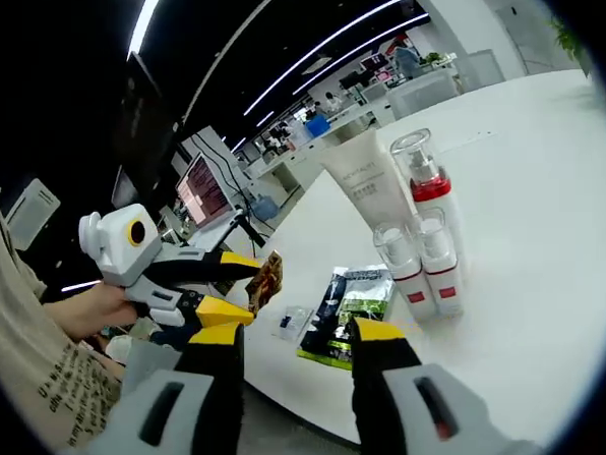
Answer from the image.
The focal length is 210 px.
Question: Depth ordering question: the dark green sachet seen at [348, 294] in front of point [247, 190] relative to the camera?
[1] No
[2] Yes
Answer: 2

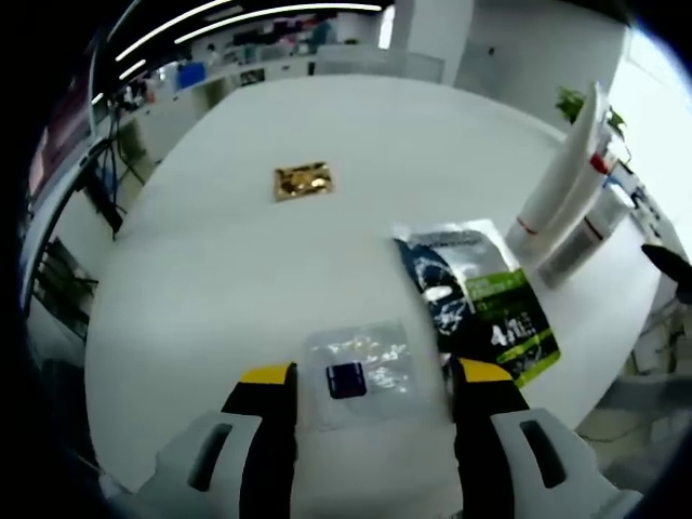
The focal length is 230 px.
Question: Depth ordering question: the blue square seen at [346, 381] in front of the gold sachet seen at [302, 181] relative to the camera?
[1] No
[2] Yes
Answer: 2

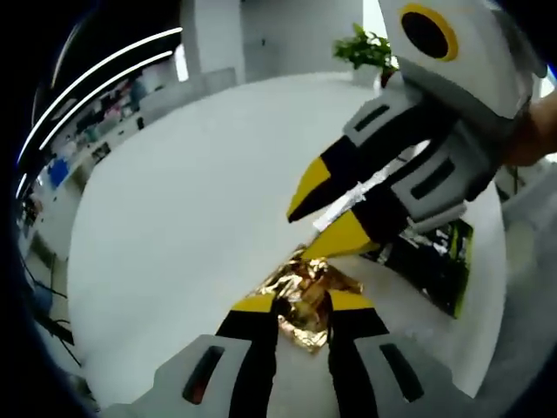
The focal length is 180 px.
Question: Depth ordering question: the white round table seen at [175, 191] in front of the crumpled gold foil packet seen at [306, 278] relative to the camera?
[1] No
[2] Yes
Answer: 1

